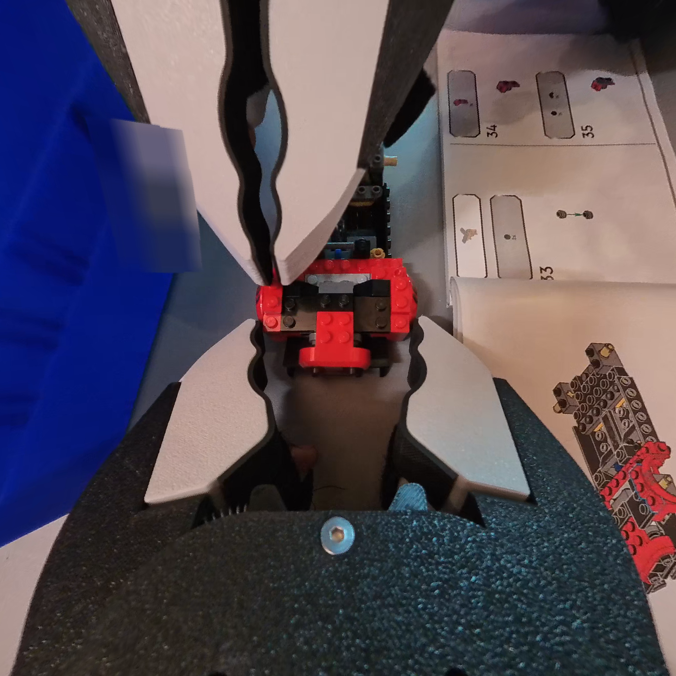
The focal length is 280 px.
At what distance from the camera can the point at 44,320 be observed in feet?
0.281

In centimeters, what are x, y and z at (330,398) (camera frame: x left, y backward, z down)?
(0.4, -13.8, 3.0)

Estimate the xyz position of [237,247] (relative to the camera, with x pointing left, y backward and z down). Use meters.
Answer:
(0.035, -0.099, -0.032)

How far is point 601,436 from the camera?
0.116 metres

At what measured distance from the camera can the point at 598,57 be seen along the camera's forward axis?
182 millimetres

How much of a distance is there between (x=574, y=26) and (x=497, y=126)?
10.4 centimetres

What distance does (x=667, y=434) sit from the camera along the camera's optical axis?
11.4cm

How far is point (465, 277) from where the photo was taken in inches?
5.80

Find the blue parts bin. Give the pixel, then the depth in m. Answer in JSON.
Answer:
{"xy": [62, 256], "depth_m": 0.088}

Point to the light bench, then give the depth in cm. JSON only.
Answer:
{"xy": [205, 303], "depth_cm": 15.4}

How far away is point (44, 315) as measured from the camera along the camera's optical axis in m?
0.085

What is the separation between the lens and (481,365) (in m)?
0.094

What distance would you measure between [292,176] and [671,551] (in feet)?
0.637

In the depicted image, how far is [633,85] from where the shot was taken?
0.175 meters

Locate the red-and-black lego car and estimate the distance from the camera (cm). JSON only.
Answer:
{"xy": [336, 311], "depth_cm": 12.4}

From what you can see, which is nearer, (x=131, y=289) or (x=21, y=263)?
(x=21, y=263)

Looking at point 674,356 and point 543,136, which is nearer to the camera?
point 674,356

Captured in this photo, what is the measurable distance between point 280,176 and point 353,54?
3.3 centimetres

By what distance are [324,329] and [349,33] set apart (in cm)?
8.7

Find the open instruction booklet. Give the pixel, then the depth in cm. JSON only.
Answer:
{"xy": [548, 219], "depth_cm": 15.4}

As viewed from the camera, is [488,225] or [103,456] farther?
[488,225]
